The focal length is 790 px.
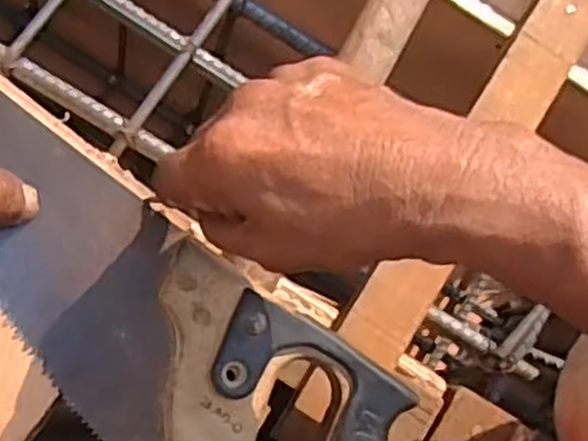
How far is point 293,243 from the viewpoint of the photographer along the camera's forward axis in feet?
1.020

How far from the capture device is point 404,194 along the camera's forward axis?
293 millimetres

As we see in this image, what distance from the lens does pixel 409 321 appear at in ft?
1.540

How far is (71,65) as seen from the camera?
81.7 cm

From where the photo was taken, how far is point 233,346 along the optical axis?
1.284 feet

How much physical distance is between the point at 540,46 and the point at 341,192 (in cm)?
27.0

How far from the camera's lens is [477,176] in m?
0.292

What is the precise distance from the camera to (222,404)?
38.9 centimetres

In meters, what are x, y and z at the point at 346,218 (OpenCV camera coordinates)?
(0.018, 0.000, 0.298)

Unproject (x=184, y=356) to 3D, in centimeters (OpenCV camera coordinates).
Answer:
(-5.4, 6.8, 38.8)

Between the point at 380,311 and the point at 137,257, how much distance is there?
0.491 feet

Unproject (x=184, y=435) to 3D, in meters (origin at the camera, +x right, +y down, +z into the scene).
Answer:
(-0.054, 0.107, 0.385)

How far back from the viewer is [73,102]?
500 mm

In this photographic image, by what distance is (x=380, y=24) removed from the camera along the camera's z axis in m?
0.490
